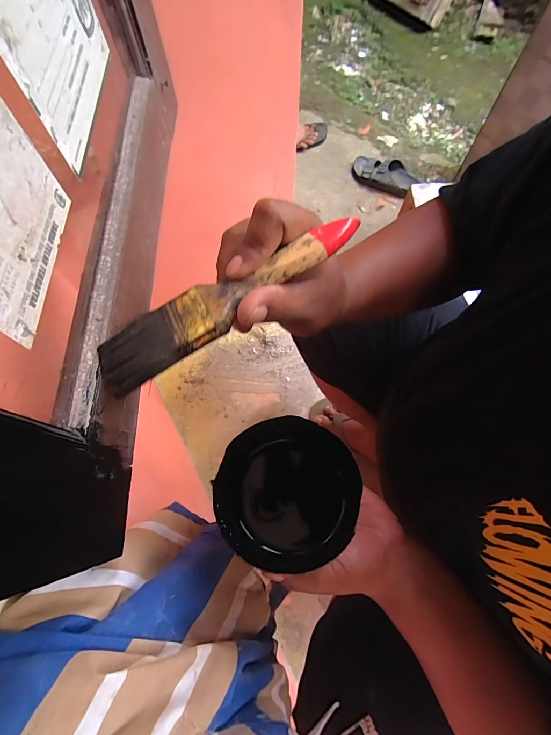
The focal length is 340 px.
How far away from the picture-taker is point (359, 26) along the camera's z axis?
1.458 meters

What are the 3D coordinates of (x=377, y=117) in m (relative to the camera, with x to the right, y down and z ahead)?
(0.388, -0.948, 1.305)

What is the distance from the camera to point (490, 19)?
132.6 cm

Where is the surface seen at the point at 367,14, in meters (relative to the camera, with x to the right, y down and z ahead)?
(0.386, -1.482, 1.444)

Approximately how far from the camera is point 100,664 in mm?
181

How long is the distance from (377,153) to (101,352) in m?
1.309

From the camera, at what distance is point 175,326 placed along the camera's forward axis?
0.204 metres

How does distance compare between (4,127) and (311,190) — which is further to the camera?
(311,190)

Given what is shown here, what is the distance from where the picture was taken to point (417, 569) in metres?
0.283

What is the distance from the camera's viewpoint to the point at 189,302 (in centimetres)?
21.2

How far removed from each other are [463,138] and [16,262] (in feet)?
5.244

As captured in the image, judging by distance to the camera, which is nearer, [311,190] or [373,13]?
[311,190]

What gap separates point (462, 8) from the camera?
52.94 inches

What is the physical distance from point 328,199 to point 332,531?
1197 mm

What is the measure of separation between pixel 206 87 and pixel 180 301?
1.291ft

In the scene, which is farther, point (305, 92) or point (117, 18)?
point (305, 92)

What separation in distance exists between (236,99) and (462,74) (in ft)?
4.551

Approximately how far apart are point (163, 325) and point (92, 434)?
7.4 cm

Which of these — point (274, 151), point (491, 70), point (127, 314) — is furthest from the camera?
point (491, 70)

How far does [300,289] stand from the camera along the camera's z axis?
8.84 inches

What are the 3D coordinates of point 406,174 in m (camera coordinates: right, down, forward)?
(0.426, -0.627, 1.121)

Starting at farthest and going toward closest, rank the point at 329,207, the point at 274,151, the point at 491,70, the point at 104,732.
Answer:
1. the point at 491,70
2. the point at 329,207
3. the point at 274,151
4. the point at 104,732

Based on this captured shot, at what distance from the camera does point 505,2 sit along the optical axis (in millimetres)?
1302
